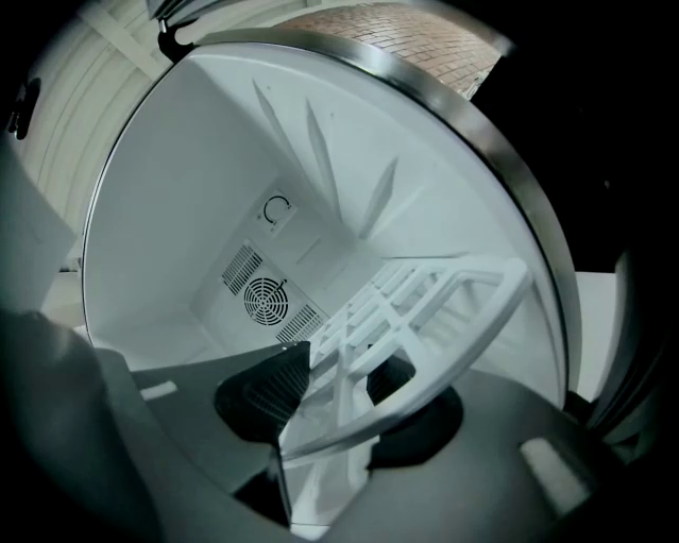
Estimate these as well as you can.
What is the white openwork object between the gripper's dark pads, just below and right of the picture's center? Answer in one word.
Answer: Rack
How far away from the viewer does pixel x=250, y=226 sit?
Answer: About 24.5 centimetres.
Please tell me whether pixel x=211, y=156 or pixel x=266, y=237 is farther from the camera.
Answer: Pixel x=266, y=237, it's more distant.
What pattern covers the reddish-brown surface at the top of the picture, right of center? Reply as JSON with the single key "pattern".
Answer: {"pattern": "brick"}
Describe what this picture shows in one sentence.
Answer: A gripper with dark pads holds a white slotted rack in front of the open, empty white interior of what looks like a small fridge, with vents and a dial on its back wall.
40 centimetres: is the round fan grille near x=264, y=300 farther than that from the camera?
Answer: Nope.
